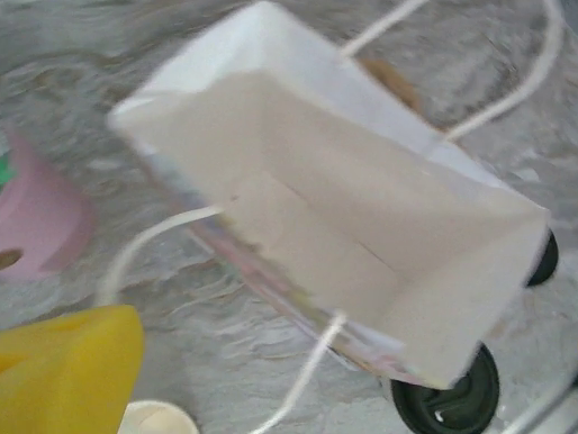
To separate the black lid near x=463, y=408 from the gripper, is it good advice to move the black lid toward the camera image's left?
no
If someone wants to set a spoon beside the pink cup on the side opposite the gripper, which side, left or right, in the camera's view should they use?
left
